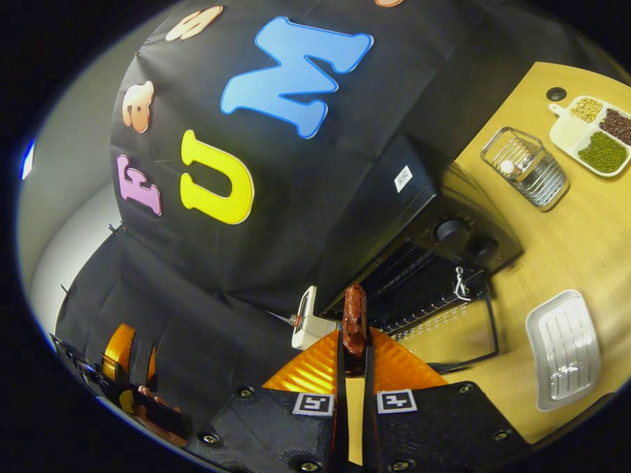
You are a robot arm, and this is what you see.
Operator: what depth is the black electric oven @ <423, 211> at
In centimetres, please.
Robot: It's 20.0 cm away.
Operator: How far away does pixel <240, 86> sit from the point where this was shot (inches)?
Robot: 16.8 in.
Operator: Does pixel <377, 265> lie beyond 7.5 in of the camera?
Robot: Yes.
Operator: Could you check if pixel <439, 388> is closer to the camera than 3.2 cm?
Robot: No.
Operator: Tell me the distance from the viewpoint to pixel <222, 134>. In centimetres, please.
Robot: The depth is 53.4 cm.
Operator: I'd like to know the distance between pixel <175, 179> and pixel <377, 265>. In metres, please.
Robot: ~0.761 m
